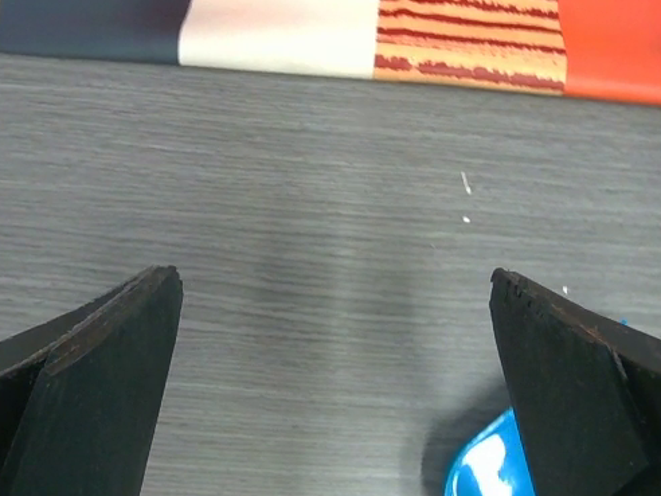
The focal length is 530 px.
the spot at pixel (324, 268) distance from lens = 9.4 inches.
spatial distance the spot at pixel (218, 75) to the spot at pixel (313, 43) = 1.9 inches.
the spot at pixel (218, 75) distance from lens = 9.9 inches.
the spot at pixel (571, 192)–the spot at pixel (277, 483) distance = 7.3 inches.
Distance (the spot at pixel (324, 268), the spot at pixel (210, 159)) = 2.9 inches.
